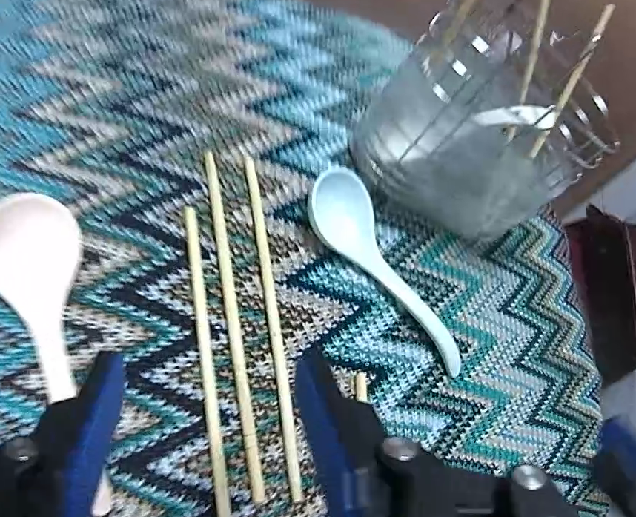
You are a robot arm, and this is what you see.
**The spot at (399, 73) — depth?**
0.261 meters

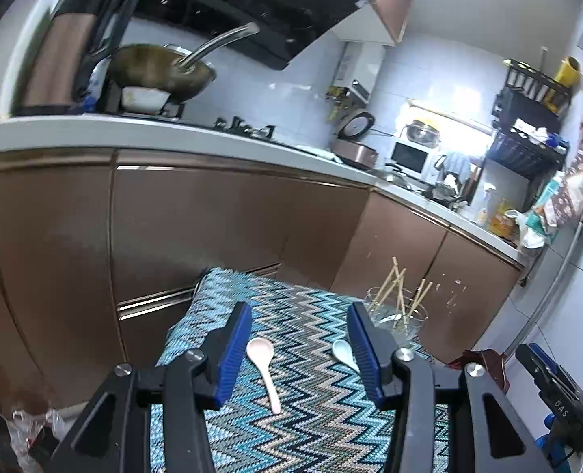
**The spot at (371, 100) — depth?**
1.666 meters

